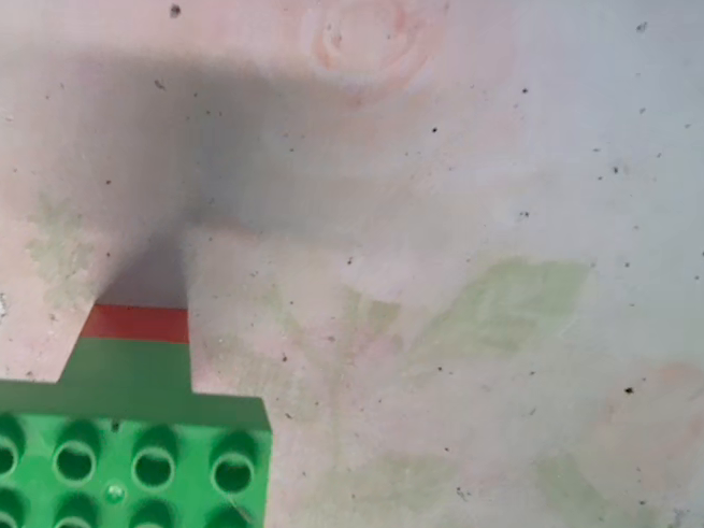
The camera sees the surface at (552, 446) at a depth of 275 mm.
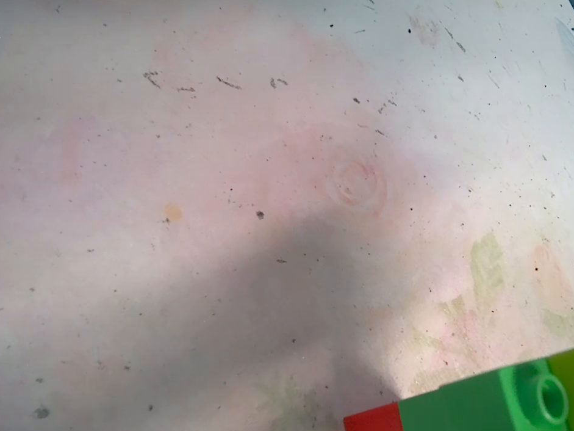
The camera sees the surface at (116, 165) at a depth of 169 mm.
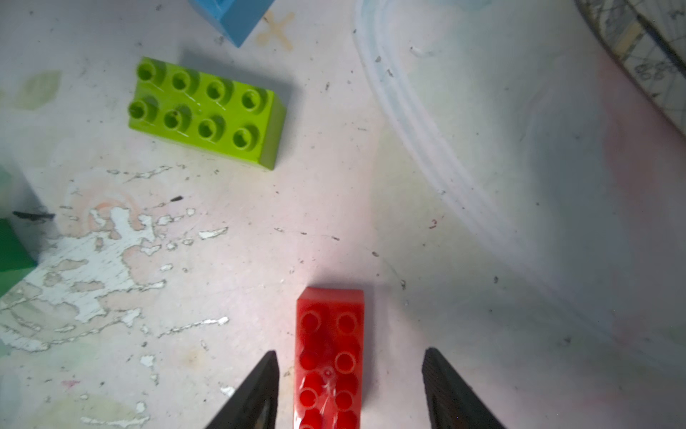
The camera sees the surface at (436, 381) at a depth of 81 mm.
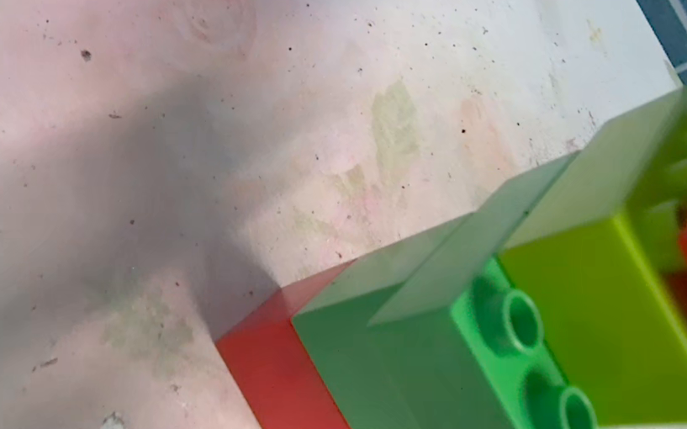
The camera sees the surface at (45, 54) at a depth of 154 mm.
